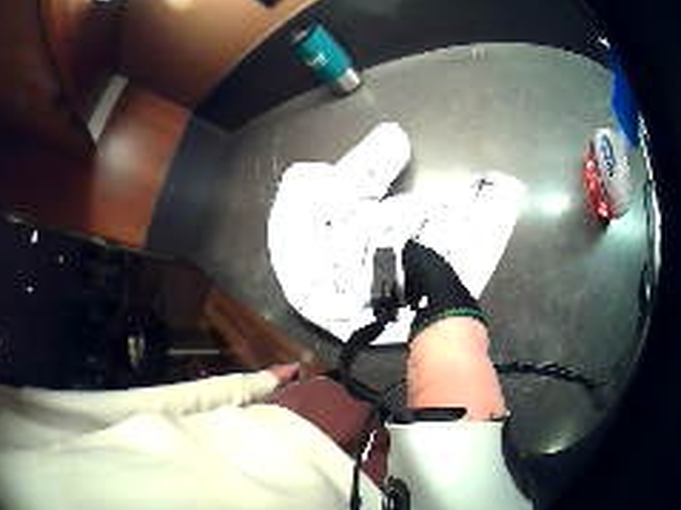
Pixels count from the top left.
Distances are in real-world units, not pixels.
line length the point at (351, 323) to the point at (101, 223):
0.91 m
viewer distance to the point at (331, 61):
0.36 m
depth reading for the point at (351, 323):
0.33 m
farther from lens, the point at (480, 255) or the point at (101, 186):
the point at (101, 186)
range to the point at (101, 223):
0.49 m
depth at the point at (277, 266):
0.39 m
